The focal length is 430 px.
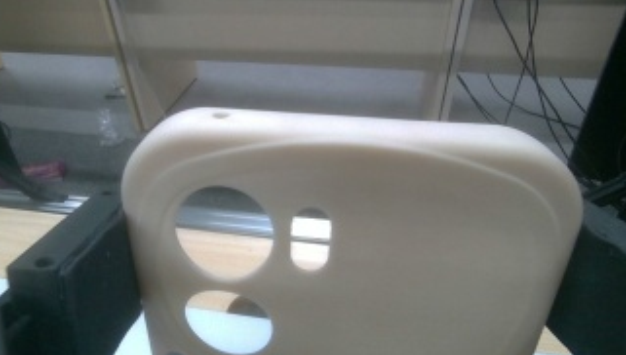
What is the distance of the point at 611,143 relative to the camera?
1.146m

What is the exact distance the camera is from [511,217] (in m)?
0.073

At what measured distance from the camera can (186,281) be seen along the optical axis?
82 mm

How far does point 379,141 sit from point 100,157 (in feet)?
5.860

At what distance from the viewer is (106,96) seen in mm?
2038

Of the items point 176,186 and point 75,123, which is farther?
point 75,123

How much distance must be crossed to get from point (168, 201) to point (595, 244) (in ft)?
0.247

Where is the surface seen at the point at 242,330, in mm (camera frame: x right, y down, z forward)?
(-51, 111, 307)

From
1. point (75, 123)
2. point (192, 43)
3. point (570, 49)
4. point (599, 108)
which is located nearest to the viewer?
point (599, 108)

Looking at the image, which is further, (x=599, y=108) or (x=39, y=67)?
(x=39, y=67)

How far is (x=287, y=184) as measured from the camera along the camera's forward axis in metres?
0.072

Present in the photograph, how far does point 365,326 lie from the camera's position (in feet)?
0.269

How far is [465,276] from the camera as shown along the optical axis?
0.077 metres

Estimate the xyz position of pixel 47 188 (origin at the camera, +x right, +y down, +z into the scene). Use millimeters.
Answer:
(-865, 35, 1333)

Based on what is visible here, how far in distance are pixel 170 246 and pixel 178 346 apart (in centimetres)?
2.3

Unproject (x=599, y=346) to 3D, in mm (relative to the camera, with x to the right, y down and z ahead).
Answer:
(51, 30, 78)

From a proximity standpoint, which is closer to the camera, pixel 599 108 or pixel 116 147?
pixel 599 108

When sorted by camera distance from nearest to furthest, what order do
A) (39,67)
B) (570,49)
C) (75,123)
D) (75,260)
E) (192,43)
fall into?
(75,260), (570,49), (192,43), (75,123), (39,67)

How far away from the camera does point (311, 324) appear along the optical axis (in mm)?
83

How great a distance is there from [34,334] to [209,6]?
1537 mm

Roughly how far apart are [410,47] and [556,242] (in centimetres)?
146.7

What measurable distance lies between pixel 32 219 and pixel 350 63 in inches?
48.93

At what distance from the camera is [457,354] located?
83mm
